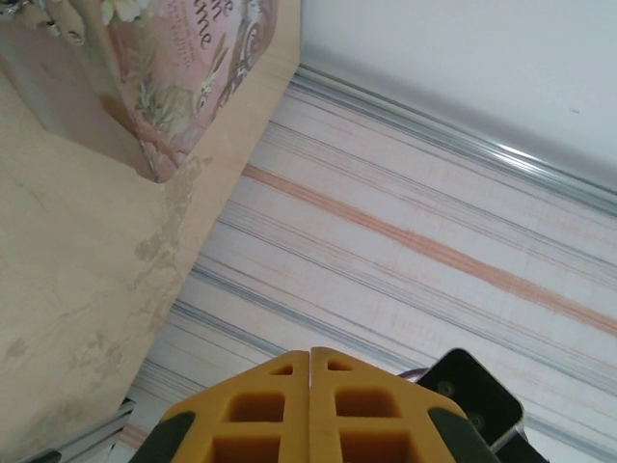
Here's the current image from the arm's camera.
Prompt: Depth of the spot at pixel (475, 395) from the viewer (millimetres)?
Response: Around 164mm.

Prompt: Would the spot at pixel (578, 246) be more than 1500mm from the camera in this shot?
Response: Nope

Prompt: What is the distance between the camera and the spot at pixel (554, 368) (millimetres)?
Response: The spot at pixel (554, 368) sits about 718mm away.

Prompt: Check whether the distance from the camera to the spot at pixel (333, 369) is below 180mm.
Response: Yep

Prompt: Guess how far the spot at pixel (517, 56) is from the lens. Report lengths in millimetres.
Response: The spot at pixel (517, 56) sits about 647mm away.

